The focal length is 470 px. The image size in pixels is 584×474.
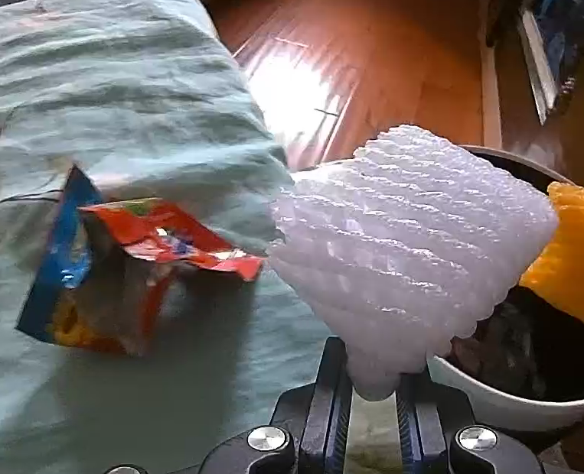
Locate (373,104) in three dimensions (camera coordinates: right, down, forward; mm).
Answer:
(198, -332, 1136)

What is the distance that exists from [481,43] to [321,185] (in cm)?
163.7

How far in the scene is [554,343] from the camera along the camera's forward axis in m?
0.314

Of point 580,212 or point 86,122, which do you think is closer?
point 580,212

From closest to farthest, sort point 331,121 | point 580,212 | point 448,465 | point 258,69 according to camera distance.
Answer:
1. point 448,465
2. point 580,212
3. point 331,121
4. point 258,69

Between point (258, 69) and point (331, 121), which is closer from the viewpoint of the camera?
point (331, 121)

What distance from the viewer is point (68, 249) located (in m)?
0.152

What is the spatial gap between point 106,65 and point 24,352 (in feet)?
0.604

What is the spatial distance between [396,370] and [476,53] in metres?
1.611

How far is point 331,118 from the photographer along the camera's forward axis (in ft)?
3.509

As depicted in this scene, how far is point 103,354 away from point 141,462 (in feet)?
0.133

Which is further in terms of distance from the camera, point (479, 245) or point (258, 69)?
point (258, 69)

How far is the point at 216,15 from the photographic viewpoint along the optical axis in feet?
4.369

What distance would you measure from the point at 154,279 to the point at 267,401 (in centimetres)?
5.4

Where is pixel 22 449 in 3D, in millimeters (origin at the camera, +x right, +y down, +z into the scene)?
(-91, 68, 126)

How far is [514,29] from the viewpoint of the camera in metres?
0.988

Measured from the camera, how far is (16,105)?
233 mm

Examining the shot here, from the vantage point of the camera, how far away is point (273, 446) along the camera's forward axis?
0.079 meters

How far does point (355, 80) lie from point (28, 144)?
1.095 metres

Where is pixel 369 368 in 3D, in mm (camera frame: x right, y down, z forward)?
(17, 30, 104)

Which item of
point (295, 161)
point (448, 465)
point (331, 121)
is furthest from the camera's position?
point (331, 121)

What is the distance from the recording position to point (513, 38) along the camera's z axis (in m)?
0.979

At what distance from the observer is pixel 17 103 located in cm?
23.3
